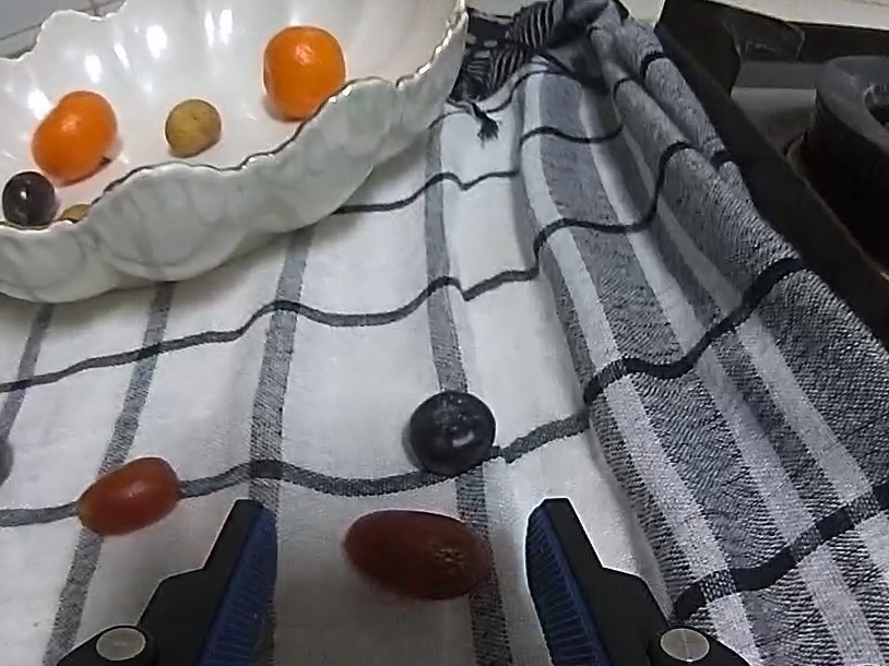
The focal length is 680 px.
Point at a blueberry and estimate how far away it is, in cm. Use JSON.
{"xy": [452, 430], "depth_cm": 16.7}
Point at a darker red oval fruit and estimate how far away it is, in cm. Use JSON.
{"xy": [419, 552], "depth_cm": 14.4}
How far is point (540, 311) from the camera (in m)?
0.206
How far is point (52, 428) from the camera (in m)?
0.198
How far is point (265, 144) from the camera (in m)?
0.298
